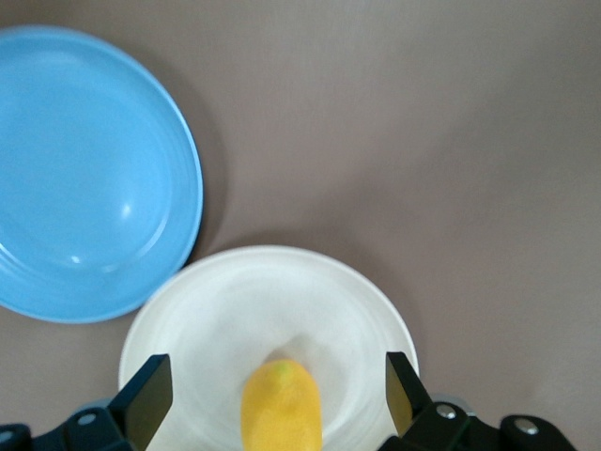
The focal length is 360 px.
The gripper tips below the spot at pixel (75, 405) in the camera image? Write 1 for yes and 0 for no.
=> 0
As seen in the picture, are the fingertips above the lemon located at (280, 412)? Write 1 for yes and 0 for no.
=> 1
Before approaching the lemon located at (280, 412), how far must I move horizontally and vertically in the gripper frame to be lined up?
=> left: 0.3cm, down: 6.5cm
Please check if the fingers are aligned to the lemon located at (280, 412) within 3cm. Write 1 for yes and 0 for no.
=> 0
